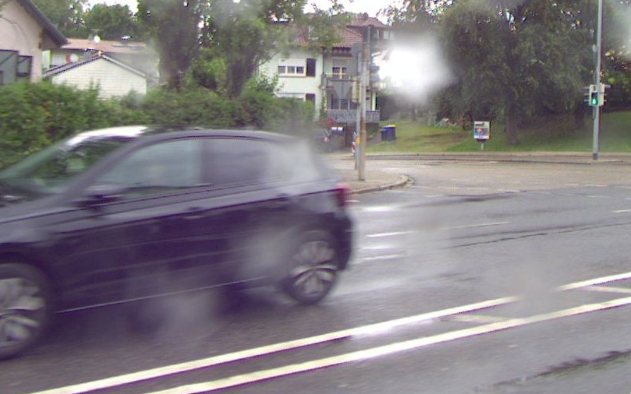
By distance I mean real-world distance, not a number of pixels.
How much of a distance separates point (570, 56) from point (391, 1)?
453 inches

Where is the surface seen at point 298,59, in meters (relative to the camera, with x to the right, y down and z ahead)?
(-1.42, -10.71, 61.30)

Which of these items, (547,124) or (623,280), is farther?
(547,124)

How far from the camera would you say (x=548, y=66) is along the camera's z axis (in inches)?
1754

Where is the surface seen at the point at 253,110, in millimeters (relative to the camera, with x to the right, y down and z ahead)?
(-1472, -1990, 18130)

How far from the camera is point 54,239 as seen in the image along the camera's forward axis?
504 centimetres

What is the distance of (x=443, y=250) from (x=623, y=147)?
37571 millimetres

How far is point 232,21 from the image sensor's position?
15787 millimetres

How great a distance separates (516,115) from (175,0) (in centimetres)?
4387

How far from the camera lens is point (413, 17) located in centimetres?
4848

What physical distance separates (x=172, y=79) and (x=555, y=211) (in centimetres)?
936

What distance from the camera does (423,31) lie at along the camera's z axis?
45225 millimetres

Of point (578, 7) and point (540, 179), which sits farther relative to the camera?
point (578, 7)

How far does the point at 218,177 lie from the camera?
6375mm

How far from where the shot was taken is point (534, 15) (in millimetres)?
43893

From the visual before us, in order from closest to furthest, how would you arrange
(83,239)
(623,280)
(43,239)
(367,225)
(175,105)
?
(43,239)
(83,239)
(367,225)
(623,280)
(175,105)

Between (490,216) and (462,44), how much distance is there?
34136mm

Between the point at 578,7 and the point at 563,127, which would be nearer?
the point at 578,7

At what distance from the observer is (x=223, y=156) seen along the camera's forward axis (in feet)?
20.7

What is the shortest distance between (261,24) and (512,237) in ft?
25.3

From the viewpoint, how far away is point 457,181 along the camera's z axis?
700 inches

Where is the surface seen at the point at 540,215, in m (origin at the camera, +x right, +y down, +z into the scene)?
(3.46, 0.25, 12.11)

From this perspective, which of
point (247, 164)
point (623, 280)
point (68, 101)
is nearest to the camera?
point (247, 164)
